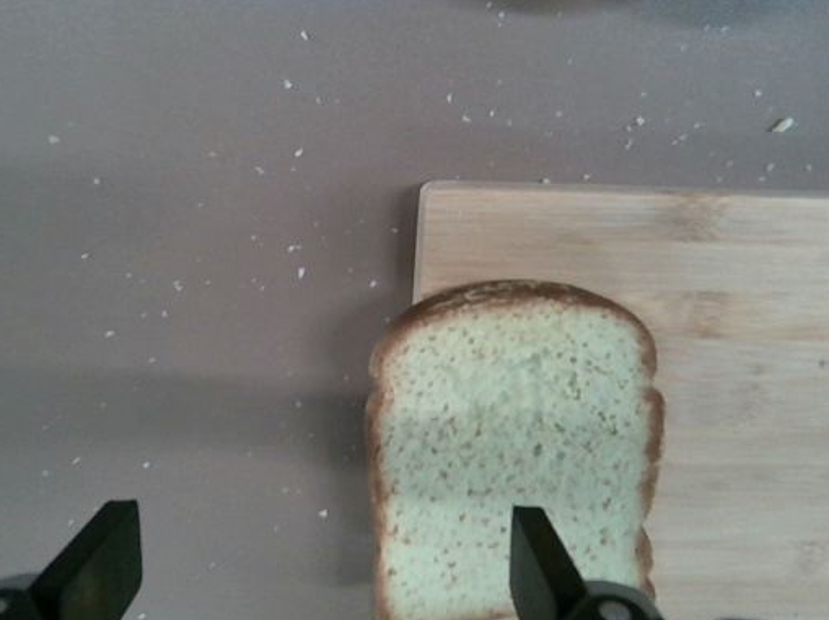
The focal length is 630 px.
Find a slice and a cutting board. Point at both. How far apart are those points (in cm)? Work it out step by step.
Slice: pixel (515, 397), depth: about 22.4 cm
Cutting board: pixel (761, 288), depth: about 23.1 cm
Offset in the image plane: about 10.1 cm
Depth offset = 23.1 - 22.4 = 0.7 cm
Total distance = sqrt(offset in the image plane^2 + depth offset^2) = sqrt(10.1^2 + 0.7^2) = 10.1 cm
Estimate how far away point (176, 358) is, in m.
0.251
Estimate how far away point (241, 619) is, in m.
0.294
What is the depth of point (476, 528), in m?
0.242
